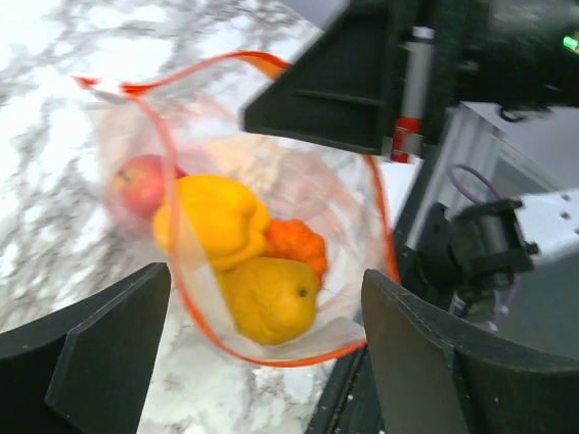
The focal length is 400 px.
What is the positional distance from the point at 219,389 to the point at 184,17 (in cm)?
47.8

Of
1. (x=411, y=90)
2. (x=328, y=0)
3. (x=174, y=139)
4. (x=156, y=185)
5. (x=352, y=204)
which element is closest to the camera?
(x=411, y=90)

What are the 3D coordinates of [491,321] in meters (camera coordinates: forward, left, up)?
(0.517, -0.261, -0.135)

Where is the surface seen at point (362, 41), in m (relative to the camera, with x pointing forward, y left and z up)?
(0.180, -0.032, 0.078)

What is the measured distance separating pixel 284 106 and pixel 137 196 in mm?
173

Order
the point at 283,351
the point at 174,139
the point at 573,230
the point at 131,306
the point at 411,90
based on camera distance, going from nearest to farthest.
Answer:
1. the point at 131,306
2. the point at 411,90
3. the point at 283,351
4. the point at 573,230
5. the point at 174,139

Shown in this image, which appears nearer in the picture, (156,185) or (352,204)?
(156,185)

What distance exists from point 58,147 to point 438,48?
1.325ft

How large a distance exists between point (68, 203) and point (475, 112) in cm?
62.7

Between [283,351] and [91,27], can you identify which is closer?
[283,351]

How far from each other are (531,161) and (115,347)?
751 millimetres

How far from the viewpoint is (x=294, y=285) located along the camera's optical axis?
258mm

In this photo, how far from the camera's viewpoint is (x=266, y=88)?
20.5cm

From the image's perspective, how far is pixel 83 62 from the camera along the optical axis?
469 mm

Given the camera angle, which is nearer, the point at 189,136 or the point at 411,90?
the point at 411,90

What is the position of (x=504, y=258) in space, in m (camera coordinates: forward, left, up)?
(0.386, -0.206, -0.040)

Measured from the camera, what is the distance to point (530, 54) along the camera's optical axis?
0.498ft

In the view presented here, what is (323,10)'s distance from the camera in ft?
2.078

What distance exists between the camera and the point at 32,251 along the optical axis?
1.219 ft

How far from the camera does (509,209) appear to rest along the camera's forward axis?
39.6 centimetres

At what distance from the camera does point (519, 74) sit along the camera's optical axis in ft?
0.514

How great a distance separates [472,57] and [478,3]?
0.060ft

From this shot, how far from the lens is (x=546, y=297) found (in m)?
0.573
